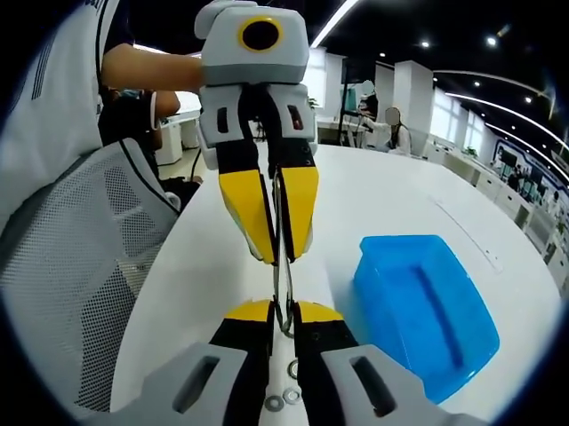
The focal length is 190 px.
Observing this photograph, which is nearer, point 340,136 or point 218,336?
point 218,336

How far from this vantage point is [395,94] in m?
3.057

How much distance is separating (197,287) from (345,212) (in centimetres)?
25.2

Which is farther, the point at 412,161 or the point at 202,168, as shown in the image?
the point at 202,168

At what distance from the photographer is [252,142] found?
3.89 inches

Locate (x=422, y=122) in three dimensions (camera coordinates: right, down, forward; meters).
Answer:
(3.026, -2.091, 2.958)

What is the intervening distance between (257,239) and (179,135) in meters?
3.672

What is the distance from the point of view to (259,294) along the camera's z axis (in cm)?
17.6

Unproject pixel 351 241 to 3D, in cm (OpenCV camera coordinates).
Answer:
(9.1, 3.5, 25.0)

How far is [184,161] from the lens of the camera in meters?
2.818

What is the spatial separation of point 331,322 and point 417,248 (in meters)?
0.175

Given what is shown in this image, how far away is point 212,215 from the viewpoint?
11.29 inches

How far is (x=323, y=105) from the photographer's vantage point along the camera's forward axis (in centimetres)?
366.9

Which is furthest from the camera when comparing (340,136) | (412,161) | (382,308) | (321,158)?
(340,136)

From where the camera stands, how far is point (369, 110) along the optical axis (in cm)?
152.9

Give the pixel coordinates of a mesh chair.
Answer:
[81, 294]

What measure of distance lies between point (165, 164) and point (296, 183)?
348.8 centimetres

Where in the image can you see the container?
[427,306]

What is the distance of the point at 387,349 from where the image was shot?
103mm
